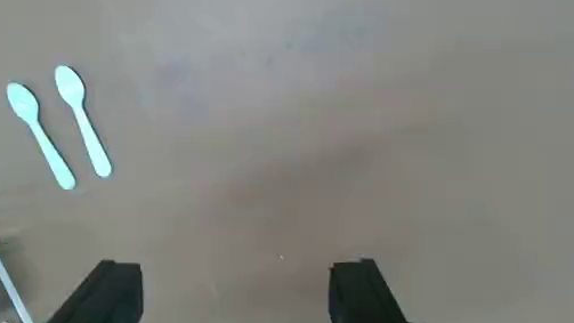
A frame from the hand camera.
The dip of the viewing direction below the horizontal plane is 76°.
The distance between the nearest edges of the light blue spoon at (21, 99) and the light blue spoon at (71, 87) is 3 cm.
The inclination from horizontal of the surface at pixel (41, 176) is 0°.
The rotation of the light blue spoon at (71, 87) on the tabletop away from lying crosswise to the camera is 70°.
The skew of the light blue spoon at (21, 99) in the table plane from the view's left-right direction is 63°.
